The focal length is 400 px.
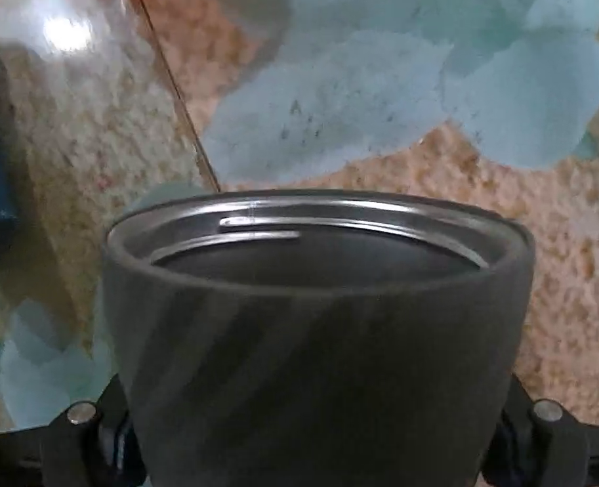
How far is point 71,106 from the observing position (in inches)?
5.50

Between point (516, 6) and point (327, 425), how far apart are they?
146 mm

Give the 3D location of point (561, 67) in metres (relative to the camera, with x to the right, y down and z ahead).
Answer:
(0.092, -0.061, 0.110)

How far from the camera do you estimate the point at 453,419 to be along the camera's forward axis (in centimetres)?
4.6

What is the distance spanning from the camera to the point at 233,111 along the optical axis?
130 mm

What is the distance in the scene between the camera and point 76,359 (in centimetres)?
15.0

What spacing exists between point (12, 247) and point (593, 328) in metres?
0.244

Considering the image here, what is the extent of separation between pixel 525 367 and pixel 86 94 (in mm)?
197

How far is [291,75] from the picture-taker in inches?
4.95

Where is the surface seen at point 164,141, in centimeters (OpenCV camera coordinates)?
(-4.8, -3.6, 13.4)

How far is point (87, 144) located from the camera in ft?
0.458

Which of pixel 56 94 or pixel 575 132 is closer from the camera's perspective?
pixel 575 132

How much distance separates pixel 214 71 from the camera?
0.425 ft

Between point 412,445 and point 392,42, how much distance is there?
4.71 inches

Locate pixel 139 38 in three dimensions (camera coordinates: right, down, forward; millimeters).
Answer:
(-63, -78, 133)

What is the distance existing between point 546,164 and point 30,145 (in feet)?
0.672

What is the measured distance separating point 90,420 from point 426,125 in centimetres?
12.2

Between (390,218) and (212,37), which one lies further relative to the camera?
(212,37)

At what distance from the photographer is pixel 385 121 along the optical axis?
0.123m

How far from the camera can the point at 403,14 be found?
0.386ft
